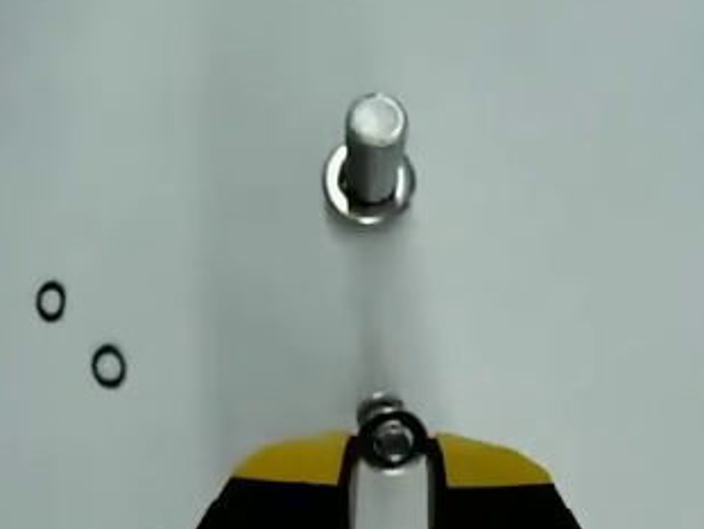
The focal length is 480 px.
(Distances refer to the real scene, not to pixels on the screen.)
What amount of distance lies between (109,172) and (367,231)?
0.12 m

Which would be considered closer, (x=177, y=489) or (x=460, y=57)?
(x=177, y=489)

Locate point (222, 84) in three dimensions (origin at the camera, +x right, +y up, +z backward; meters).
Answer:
(-0.061, 0.083, -0.208)

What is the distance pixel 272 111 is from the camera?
205 mm

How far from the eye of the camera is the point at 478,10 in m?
0.22

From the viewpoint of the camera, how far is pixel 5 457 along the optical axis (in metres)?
0.17

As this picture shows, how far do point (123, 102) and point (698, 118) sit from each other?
306 millimetres

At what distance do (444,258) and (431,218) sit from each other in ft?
0.06

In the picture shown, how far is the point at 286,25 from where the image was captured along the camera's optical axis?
0.704 feet

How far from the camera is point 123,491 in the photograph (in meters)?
0.17

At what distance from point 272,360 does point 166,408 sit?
49mm

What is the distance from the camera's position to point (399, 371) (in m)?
0.18

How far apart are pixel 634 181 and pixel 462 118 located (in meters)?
0.09

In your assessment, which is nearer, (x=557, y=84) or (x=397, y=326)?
(x=397, y=326)

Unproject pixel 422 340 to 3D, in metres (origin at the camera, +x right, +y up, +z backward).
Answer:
(0.027, -0.030, -0.186)

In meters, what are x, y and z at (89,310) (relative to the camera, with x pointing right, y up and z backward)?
(-0.114, -0.022, -0.187)

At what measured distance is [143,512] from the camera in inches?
6.72

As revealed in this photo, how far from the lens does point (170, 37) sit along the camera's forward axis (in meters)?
0.21

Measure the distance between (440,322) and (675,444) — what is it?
0.430 feet

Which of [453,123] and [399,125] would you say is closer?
[399,125]

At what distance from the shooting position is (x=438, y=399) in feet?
0.60
